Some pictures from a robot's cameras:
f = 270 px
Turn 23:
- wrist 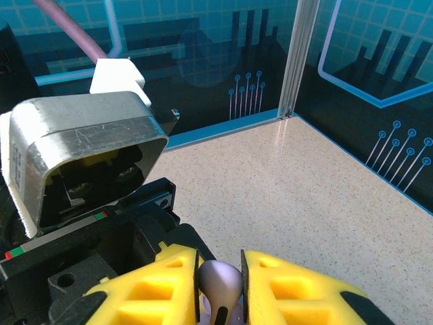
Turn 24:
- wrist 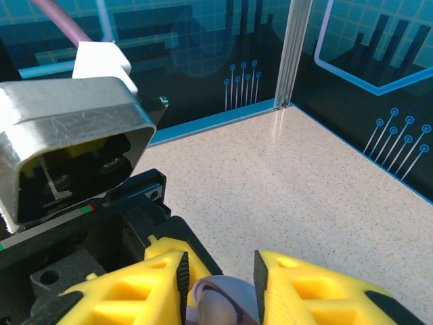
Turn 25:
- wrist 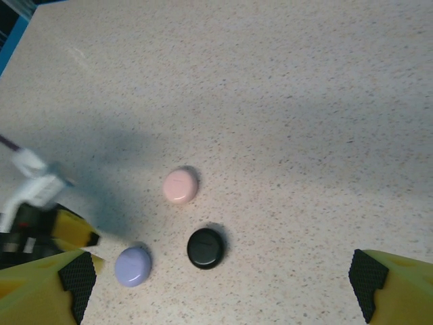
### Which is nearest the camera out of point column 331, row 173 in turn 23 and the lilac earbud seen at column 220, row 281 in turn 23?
The lilac earbud seen at column 220, row 281 in turn 23.

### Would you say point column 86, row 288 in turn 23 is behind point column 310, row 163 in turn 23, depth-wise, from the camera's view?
No.

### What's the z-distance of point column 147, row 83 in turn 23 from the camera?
65.5 centimeters.

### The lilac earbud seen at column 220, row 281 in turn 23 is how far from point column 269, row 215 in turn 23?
48.5 centimeters.

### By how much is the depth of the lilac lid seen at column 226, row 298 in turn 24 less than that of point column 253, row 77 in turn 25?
30.4 centimeters.

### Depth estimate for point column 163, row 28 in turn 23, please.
59.6 centimeters.

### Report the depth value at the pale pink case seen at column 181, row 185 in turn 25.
35.5 centimeters.

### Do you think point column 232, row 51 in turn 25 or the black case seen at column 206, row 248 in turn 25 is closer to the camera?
The black case seen at column 206, row 248 in turn 25.

